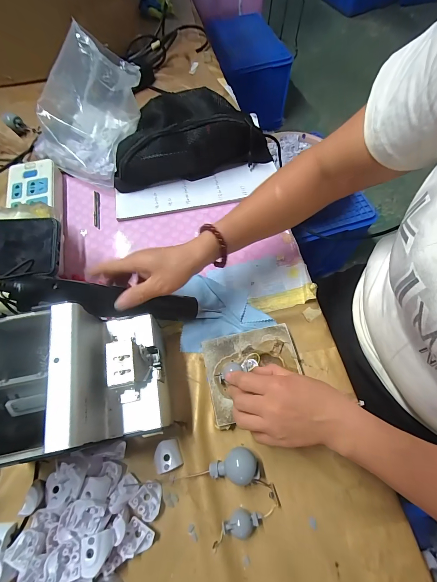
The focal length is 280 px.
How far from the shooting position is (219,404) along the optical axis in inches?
13.08

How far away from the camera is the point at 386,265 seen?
334 mm

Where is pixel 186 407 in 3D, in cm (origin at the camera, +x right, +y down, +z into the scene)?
(-4.1, 14.9, 35.4)

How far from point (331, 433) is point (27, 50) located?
96.9 centimetres

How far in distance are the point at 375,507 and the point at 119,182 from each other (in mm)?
594

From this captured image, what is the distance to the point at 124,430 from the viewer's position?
0.275 meters

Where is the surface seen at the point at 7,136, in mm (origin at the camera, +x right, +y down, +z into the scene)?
(-436, -320, 572)

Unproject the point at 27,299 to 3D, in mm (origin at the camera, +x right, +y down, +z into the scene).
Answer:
(-200, 9, 290)

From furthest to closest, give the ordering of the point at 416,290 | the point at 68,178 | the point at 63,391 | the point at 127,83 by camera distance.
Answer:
the point at 68,178
the point at 127,83
the point at 63,391
the point at 416,290

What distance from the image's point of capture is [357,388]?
1.209ft

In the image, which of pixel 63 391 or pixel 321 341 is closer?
pixel 63 391

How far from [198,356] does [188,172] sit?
33.0 centimetres

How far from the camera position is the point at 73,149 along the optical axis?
0.556 m

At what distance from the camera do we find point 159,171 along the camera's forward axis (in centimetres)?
48.8

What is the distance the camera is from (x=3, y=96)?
2.431ft

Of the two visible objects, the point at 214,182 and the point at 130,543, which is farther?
the point at 214,182

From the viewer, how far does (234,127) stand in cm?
46.1

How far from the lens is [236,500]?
0.313m

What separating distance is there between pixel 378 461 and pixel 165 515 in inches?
9.28

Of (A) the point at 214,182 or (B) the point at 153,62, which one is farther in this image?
(B) the point at 153,62

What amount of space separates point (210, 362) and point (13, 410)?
0.672 ft

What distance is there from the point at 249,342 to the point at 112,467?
217 millimetres

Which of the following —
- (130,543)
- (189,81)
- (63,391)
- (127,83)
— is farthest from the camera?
(189,81)
